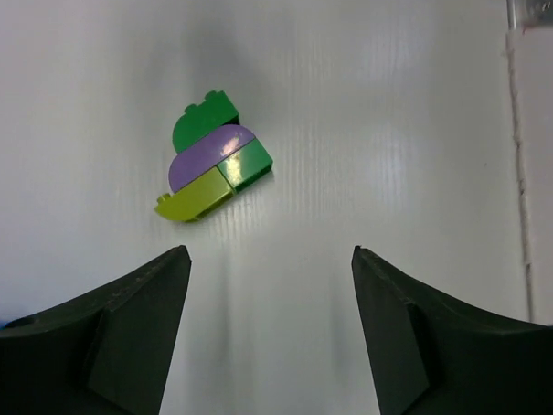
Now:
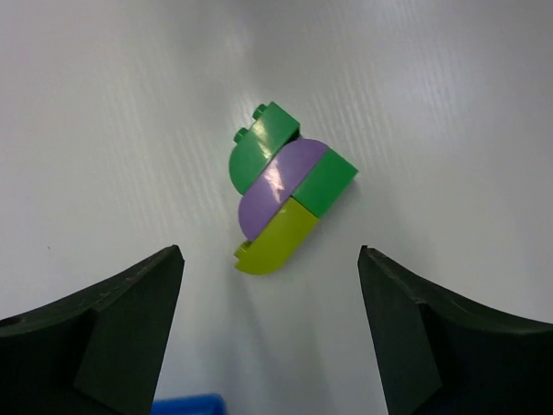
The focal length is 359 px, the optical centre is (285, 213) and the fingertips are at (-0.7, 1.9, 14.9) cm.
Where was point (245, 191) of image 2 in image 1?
[180, 151]
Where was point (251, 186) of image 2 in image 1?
[187, 149]
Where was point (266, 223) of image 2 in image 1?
[190, 181]
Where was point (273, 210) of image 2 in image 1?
[198, 173]
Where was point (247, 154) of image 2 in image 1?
[190, 124]
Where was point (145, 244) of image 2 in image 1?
[85, 176]
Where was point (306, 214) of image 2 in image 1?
[224, 183]
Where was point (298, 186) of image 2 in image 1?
[223, 160]
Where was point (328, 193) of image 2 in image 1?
[245, 171]
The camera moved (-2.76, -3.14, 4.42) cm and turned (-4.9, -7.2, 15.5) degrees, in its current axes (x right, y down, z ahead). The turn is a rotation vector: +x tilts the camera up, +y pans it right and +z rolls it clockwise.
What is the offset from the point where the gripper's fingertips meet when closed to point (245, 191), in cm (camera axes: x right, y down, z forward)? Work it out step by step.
Same point in image 1: (180, 151)
Lens distortion: small
Corrected for the turn = (180, 151) rotated by (4.9, 7.2, -15.5) degrees = (209, 146)
Parallax in y = 146 - 191 = -45 px
Pixels from centre = 146 - 213 = -67 px
Depth = (focal length × move down - pixels from centre × move ahead) / parallax = (359 × (-3.14) - (-67) × 4.42) / (-45) = (-1127.26 - (-296.14)) / (-45) = -831.12 / (-45) = 18.5 cm
Right of the camera = (x - centre x) × depth / focal length = (245 - 285) × 18.5 / 359 = -2.1 cm
Down from the camera = (y - centre y) × depth / focal length = (191 - 213) × 18.5 / 359 = -1.1 cm
Offset = (right, down, depth) - fingertips = (-2.1, -1.1, 18.5) - (-0.7, 1.9, 14.9) = (-1.4, -3.0, 3.6) cm
Between the fingers? no
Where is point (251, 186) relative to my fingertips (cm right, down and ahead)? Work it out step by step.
Same point in image 1: (187, 149)
Lens distortion: small
Corrected for the turn = (187, 149) rotated by (4.9, 7.2, -15.5) degrees = (215, 142)
Parallax in y = 142 - 186 = -44 px
Pixels from centre = 142 - 213 = -71 px
Depth = (focal length × move down - pixels from centre × move ahead) / parallax = (359 × (-3.14) - (-71) × 4.42) / (-44) = (-1127.26 - (-313.82)) / (-44) = -813.44 / (-44) = 18.5 cm
Right of the camera = (x - centre x) × depth / focal length = (251 - 285) × 18.5 / 359 = -1.8 cm
Down from the camera = (y - centre y) × depth / focal length = (186 - 213) × 18.5 / 359 = -1.4 cm
Offset = (right, down, depth) - fingertips = (-1.8, -1.4, 18.5) - (-0.7, 1.9, 14.9) = (-1.1, -3.3, 3.6) cm
Between the fingers? no
